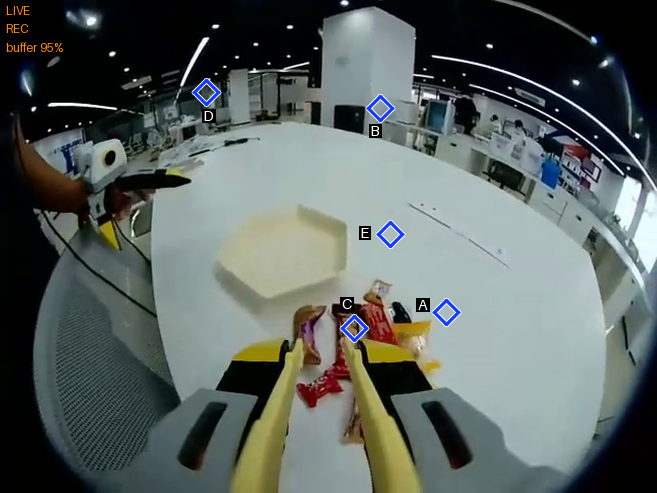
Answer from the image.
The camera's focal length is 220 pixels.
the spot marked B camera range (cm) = 249.2
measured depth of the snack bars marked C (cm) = 24.4
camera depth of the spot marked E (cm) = 41.4
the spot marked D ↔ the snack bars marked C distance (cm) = 715.3
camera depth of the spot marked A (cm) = 27.0
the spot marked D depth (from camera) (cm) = 441.6
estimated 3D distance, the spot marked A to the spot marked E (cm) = 19.3
